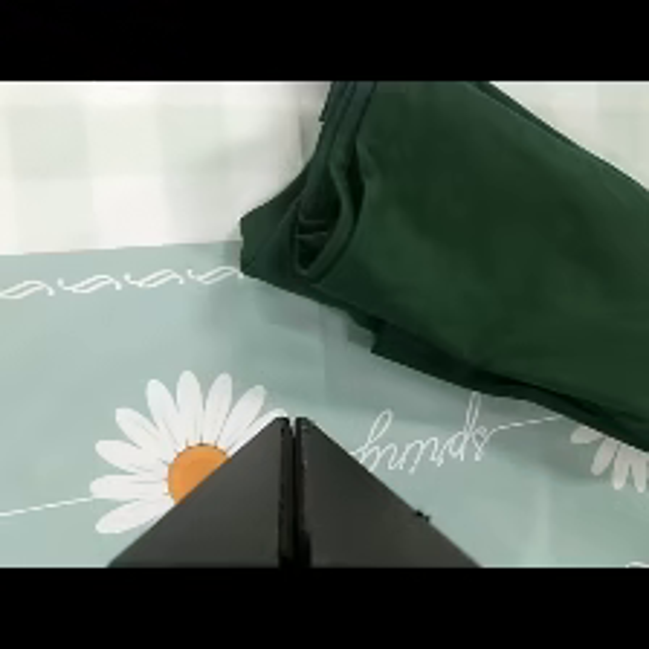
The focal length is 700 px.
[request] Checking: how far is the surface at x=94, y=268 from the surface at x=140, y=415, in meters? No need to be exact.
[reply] 0.08 m.
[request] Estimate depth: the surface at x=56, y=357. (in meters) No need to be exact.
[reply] 0.36 m.
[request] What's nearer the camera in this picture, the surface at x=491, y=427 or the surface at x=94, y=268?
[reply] The surface at x=94, y=268.
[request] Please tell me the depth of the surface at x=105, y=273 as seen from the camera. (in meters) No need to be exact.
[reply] 0.37 m.
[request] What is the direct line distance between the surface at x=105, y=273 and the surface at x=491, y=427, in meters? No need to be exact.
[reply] 0.26 m.
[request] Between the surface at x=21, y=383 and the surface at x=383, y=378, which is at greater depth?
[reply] The surface at x=383, y=378.
